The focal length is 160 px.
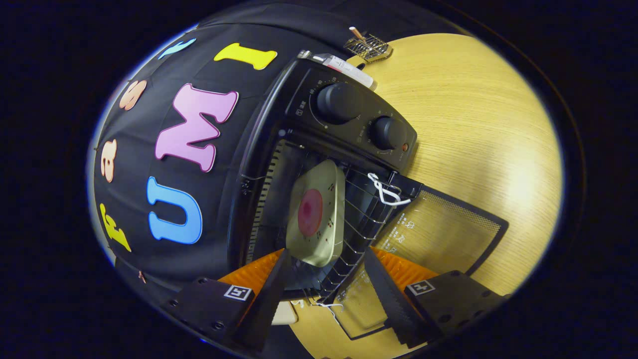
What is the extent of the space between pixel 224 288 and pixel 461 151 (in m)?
0.267

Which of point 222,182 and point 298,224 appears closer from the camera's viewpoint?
point 298,224

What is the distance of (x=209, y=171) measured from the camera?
1.689ft

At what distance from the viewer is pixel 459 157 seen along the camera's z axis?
0.480 ft

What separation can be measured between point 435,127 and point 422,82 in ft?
0.399

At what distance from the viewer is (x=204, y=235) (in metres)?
0.540

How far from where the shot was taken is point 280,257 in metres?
0.127

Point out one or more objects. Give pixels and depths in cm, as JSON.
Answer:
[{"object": "open toaster oven", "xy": [319, 199], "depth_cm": 21.3}]

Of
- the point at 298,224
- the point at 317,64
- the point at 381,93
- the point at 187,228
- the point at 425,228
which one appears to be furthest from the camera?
the point at 187,228

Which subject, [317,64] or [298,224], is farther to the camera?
[298,224]

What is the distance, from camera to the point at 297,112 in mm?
103

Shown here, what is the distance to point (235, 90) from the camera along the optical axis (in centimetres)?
47.3

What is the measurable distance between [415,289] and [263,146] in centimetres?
13.9

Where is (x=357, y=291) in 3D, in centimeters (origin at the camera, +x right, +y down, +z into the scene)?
(5.5, 19.8, 20.9)

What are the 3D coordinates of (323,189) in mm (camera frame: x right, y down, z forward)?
(-1, 5, 211)

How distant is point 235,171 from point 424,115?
62.2 cm

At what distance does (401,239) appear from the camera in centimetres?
18.8

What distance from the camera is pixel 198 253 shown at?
52.8 centimetres
